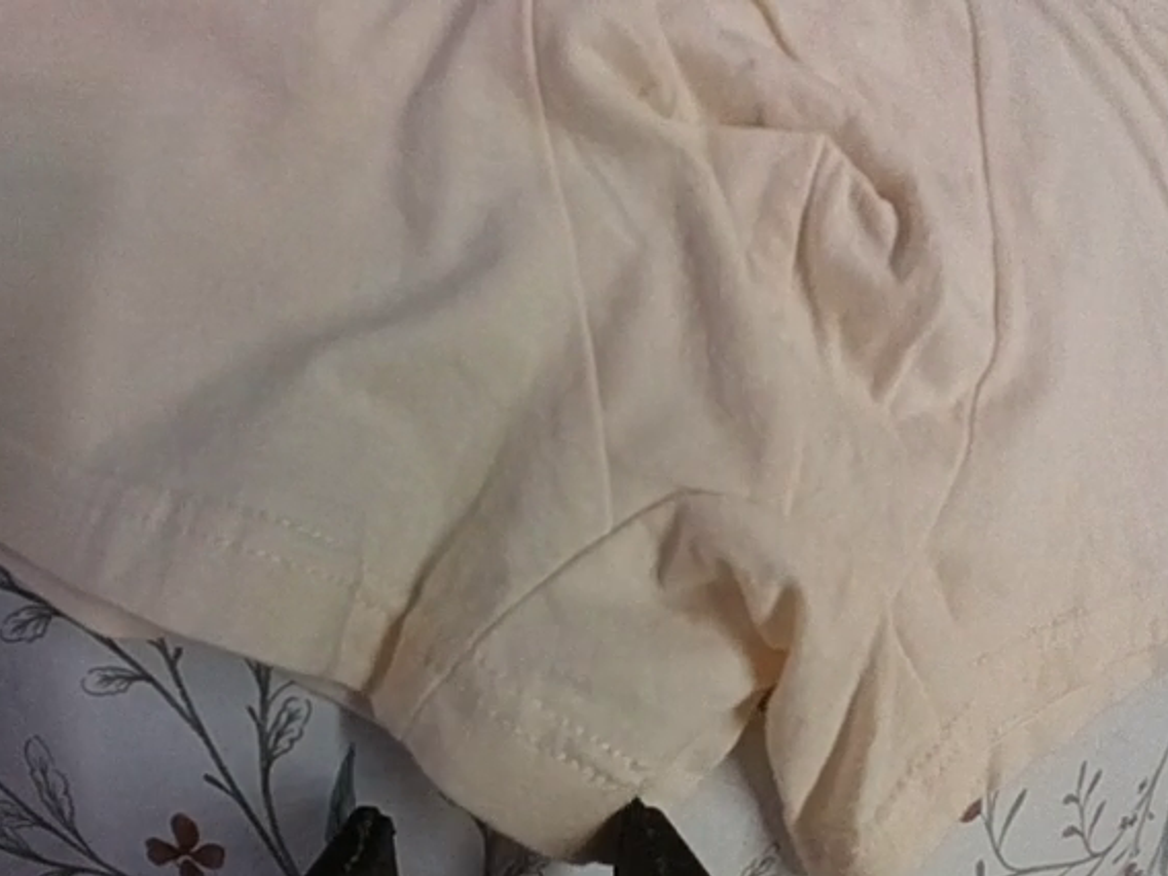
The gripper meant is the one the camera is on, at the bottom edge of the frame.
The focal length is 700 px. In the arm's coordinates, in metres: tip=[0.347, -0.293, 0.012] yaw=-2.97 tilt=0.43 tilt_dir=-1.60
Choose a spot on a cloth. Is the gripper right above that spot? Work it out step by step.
Cloth: pixel (564, 379)
Where the gripper would land: (508, 838)
Offset right in the image ≈ 0.010 m
Offset up in the image ≈ 0.067 m
Image right, in the arm's axes = (cos(yaw), sin(yaw)) = (cos(-2.97), sin(-2.97)) = (-0.985, -0.171)
Image up, in the arm's axes = (-sin(yaw), cos(yaw)) = (0.171, -0.985)
Move = offset right * image right + offset up * image up = 0.010 * (-0.985, -0.171) + 0.067 * (0.171, -0.985) = (0.002, -0.068) m
New position = tip + move = (0.347, -0.293) + (0.002, -0.068) = (0.349, -0.361) m
Length of the move = sqrt(0.002^2 + (-0.068)^2) = 0.068 m
Lined up (within 0.02 m)? 0.068 >= 0.02, so no
